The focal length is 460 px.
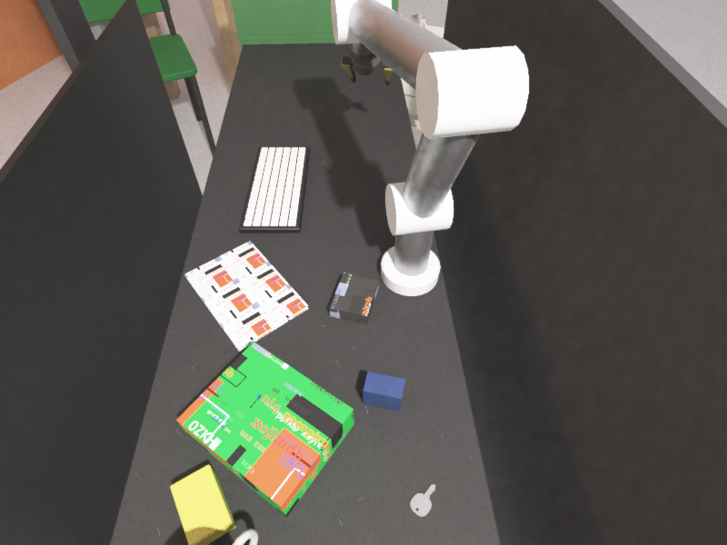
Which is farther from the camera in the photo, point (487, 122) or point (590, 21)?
point (590, 21)

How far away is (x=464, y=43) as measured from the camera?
1.338 meters

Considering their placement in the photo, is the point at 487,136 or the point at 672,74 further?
the point at 487,136

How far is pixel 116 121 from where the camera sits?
1.319 m

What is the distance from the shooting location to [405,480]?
0.661 metres

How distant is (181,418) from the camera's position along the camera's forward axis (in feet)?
2.159

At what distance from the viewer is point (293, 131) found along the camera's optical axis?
4.054 feet

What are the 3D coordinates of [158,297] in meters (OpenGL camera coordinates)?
(-0.704, -0.086, -1.566)

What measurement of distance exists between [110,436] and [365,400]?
34.55 inches

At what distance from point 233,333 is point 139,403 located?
2.620ft

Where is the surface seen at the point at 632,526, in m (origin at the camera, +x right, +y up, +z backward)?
(0.362, -0.342, -0.614)

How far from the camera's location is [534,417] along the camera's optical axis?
0.927m

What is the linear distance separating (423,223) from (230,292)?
0.390m

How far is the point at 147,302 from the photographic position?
58.22 inches

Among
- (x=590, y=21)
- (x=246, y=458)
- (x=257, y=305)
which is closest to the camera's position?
(x=246, y=458)

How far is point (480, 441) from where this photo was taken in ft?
4.362

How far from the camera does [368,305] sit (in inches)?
32.53

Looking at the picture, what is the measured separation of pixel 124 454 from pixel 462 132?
130.8 centimetres

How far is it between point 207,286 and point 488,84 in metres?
0.636

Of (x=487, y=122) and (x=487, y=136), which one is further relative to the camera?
(x=487, y=136)

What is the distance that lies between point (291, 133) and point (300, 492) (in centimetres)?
91.4

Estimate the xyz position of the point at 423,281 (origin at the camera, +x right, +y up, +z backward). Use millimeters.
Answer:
(114, -16, -856)

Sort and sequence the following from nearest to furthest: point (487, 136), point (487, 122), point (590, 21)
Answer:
point (487, 122), point (590, 21), point (487, 136)
